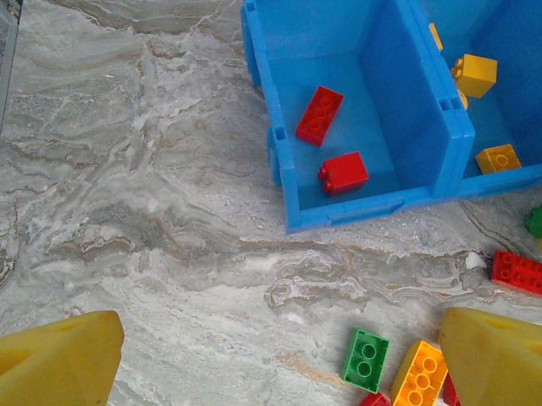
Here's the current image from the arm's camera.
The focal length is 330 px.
**If the green brick seen at (367, 348) were pushed sideways toward the image's nearest edge, would it go right or left?**
right

**If the gripper visits the red lego seen at (317, 120) and then comes home, is the homeward part of the trip rightward as seen from the wrist camera?**
no

**Printing this photo line by line beginning at the top, would the red lego seen at (317, 120) start printing earlier than the green brick seen at (367, 348)?**
yes

**In a horizontally flipped print of this photo, which half, left or right, should you tell a friend to check for the part of the blue tray seen at (369, 50)?**
left

